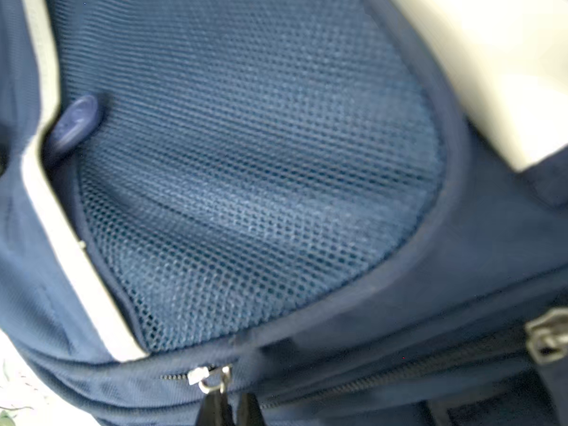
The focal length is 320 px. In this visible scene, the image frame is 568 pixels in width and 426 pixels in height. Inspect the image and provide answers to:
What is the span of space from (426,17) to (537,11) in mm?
22

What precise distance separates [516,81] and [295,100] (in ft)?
0.17

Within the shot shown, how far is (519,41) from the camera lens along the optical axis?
0.279 ft

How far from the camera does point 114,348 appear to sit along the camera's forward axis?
0.09m

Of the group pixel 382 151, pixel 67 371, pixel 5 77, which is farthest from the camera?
pixel 5 77

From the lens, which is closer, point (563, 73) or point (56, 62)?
point (563, 73)

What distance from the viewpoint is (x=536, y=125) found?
85 mm

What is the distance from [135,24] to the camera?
111 mm

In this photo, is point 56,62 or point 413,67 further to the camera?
point 56,62

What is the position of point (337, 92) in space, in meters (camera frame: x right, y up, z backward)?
(0.012, 0.028, -0.084)

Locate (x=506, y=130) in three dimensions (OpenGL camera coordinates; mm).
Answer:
(52, 18, -87)

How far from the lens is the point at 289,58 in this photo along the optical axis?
8.8 centimetres

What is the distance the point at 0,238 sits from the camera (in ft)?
0.36

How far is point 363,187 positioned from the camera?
8.0 cm

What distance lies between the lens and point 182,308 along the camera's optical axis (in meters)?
0.09

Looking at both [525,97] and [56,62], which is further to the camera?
[56,62]

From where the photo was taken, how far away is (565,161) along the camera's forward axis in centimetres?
8.4

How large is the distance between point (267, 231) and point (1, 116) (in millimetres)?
127

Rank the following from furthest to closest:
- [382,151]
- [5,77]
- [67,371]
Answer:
[5,77] > [67,371] > [382,151]

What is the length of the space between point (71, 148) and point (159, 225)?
0.166 ft

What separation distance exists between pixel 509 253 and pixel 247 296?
6.5cm

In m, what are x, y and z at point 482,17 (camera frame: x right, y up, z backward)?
(0.046, 0.043, -0.086)
